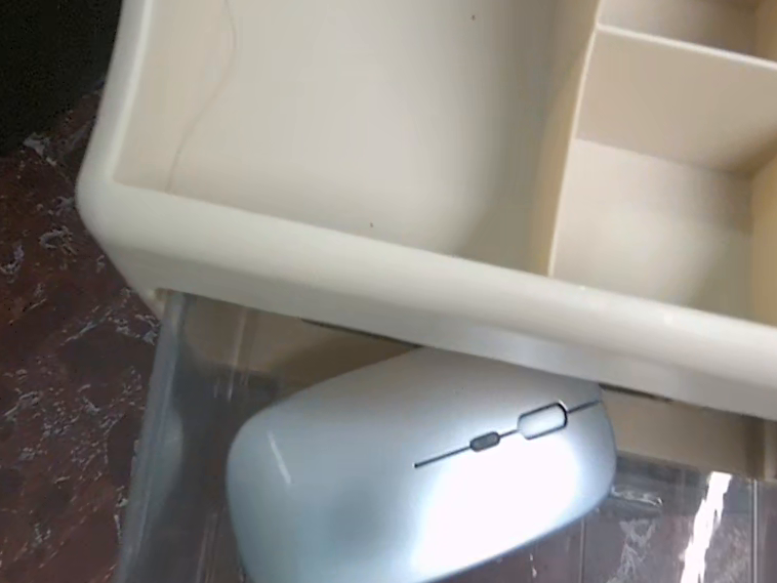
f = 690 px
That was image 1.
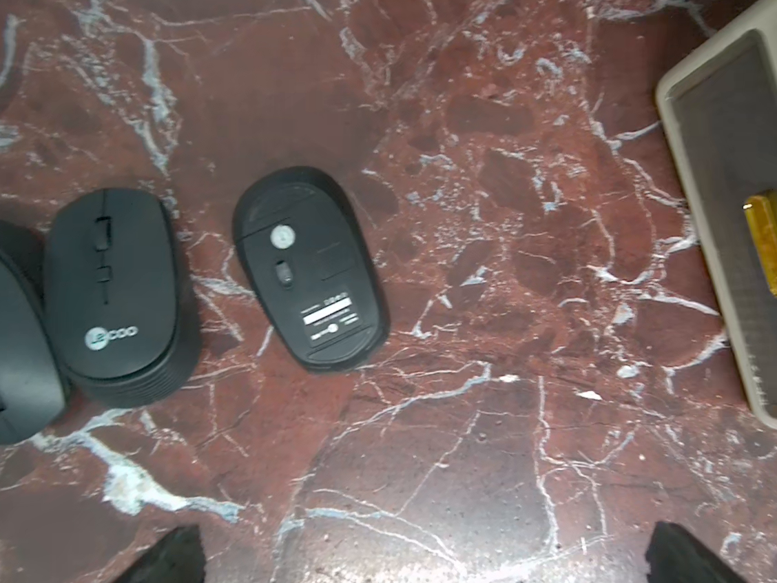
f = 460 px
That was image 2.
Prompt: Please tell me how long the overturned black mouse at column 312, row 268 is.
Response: 3.8 inches.

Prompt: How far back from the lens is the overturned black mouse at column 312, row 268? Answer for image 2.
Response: 8.8 inches.

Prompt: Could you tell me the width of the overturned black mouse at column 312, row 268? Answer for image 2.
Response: 2.2 inches.

